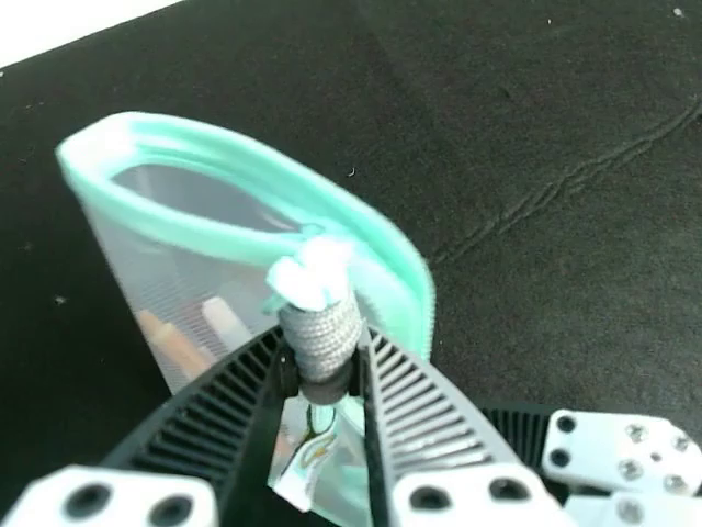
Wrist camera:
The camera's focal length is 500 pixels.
What depth would a depth sensor at the camera report for the spot at x=108, y=292? In meters, please.
Answer: 0.323 metres
Tell me the distance between the camera and the spot at x=43, y=468. In meters, please.
Answer: 0.291 metres
Now determine: the spot at x=383, y=373 or the spot at x=21, y=243, which is farther from the camera?
Answer: The spot at x=21, y=243
How far does the spot at x=154, y=56 lie from the point of view of this shot? In meters, please.
Answer: 0.375 metres
